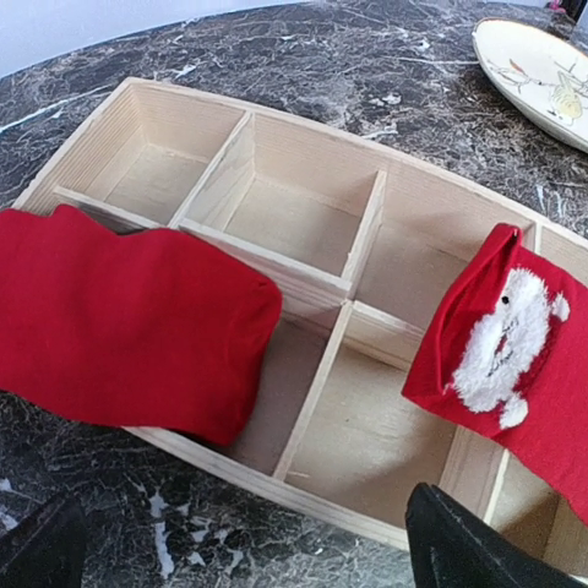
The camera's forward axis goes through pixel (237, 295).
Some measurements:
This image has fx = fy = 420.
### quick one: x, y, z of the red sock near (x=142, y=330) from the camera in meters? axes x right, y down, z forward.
-0.033, 0.012, 0.142

